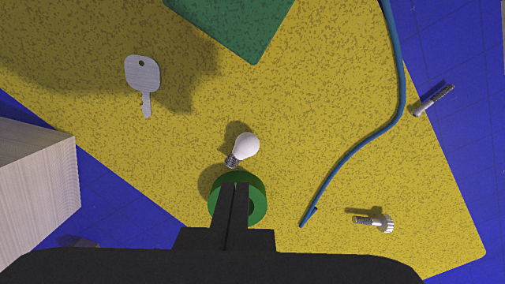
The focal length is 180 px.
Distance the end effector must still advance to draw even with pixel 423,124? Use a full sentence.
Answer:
The approach depth from the fingertips to pixel 423,124 is about 7.0 cm.
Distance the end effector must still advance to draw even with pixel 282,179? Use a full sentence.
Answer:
The approach depth from the fingertips to pixel 282,179 is about 6.8 cm.
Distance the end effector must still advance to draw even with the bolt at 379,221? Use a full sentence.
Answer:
The approach depth from the fingertips to the bolt at 379,221 is about 5.9 cm.
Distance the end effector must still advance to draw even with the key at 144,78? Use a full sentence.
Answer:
The approach depth from the fingertips to the key at 144,78 is about 6.1 cm.
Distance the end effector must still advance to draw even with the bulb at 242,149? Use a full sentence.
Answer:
The approach depth from the fingertips to the bulb at 242,149 is about 4.6 cm.
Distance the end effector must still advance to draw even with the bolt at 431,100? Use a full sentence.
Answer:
The approach depth from the fingertips to the bolt at 431,100 is about 6.4 cm.
